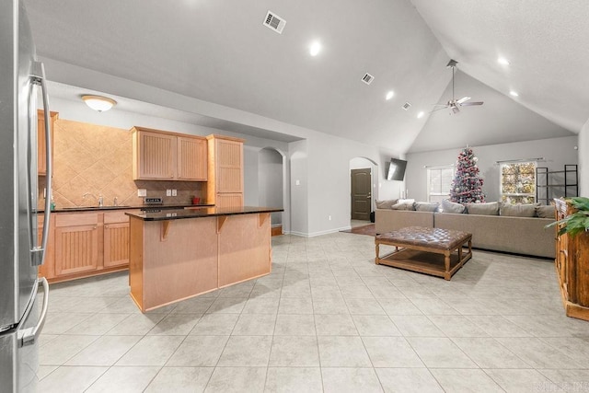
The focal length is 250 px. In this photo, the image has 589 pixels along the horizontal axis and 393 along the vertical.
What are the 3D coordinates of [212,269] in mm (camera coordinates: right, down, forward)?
(-955, 843, 2910)

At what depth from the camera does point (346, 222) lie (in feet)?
24.2

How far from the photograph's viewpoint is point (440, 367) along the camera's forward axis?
165 cm

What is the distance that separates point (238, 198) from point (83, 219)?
8.10 ft

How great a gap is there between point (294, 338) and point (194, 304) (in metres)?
1.20

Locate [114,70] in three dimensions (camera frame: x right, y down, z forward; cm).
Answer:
(-242, -170, 338)

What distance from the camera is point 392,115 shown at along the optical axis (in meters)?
7.39

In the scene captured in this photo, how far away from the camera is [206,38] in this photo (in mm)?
3377

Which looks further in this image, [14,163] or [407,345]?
[407,345]

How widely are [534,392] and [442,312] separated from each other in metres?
0.96

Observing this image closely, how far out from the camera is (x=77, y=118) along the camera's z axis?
384cm

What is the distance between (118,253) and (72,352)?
2.06 metres

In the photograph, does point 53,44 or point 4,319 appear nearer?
point 4,319

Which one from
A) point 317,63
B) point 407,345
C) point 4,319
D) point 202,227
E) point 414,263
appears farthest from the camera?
point 317,63

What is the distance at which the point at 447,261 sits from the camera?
3172 millimetres

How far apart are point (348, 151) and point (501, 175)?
5.74 meters

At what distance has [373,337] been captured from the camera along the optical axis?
2.00 meters

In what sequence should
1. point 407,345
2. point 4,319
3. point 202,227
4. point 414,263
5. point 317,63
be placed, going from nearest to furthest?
point 4,319 < point 407,345 < point 202,227 < point 414,263 < point 317,63

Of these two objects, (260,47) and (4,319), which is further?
(260,47)

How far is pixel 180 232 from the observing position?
2.64 meters

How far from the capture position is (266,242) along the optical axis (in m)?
3.47

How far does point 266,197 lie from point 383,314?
5720 mm

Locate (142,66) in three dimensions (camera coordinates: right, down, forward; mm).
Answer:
(-2092, -1783, 3447)
